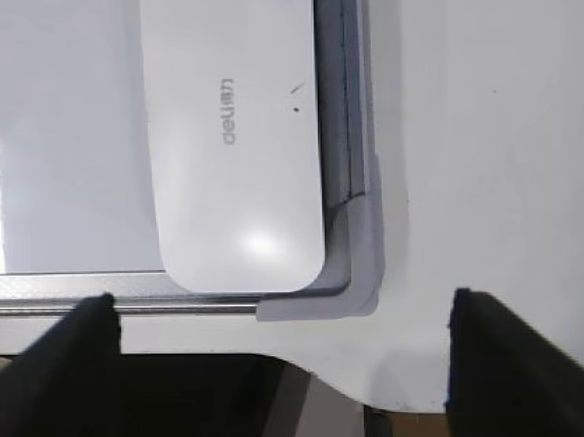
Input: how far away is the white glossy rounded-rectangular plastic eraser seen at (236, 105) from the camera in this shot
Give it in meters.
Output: Approx. 0.234 meters
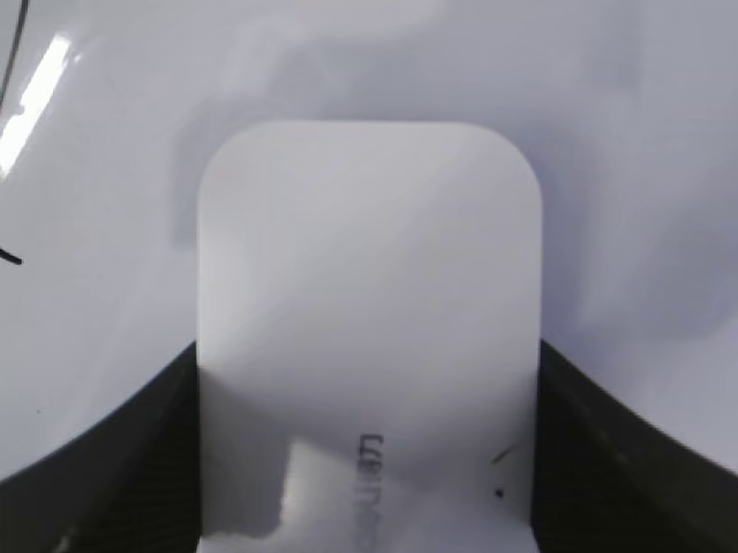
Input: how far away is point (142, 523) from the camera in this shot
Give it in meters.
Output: Approx. 0.077 meters
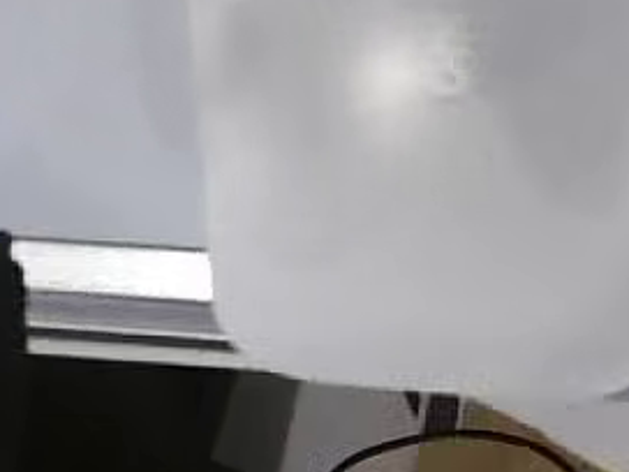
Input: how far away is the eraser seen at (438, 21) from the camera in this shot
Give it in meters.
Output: Approx. 0.122 meters
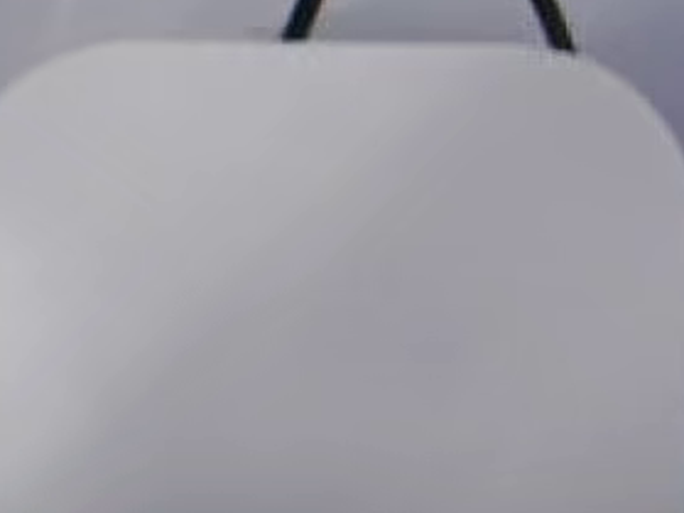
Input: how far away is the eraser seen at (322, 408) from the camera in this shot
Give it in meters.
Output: Approx. 0.098 meters
